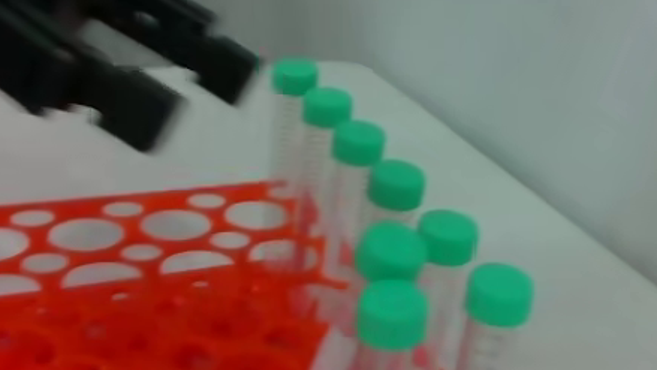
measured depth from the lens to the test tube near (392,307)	24 cm.
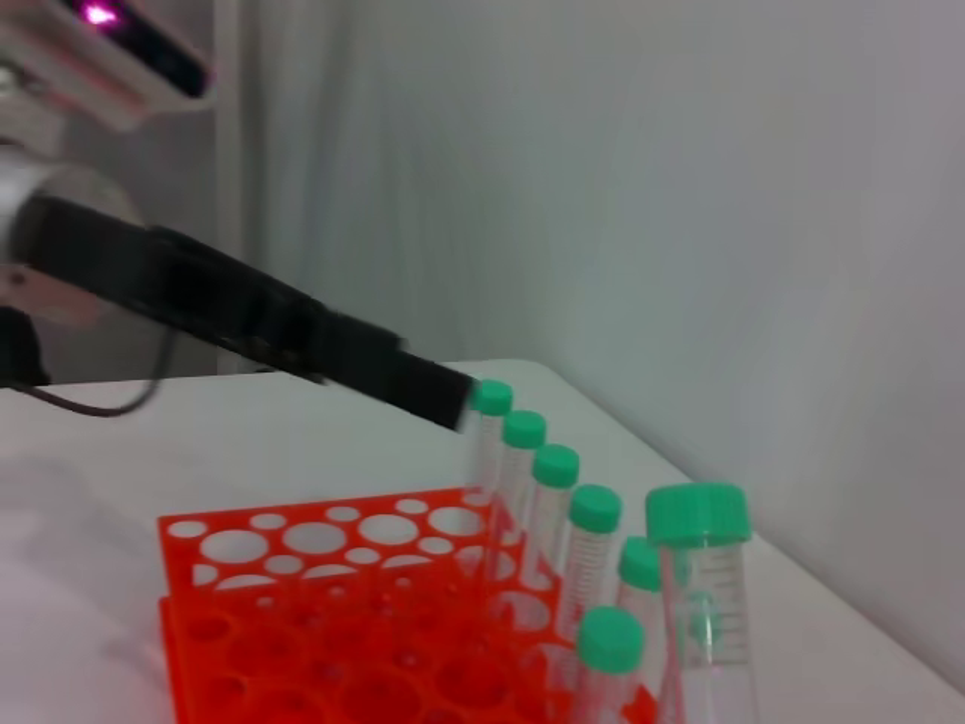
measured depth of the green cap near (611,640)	27 cm.
